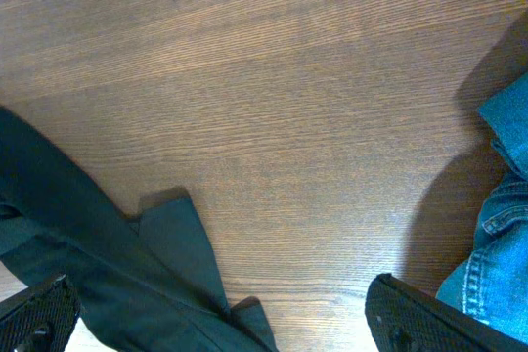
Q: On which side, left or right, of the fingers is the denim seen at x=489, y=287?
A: right
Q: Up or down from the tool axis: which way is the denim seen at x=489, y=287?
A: down
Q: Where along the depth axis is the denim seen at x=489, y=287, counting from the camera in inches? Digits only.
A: 9.9
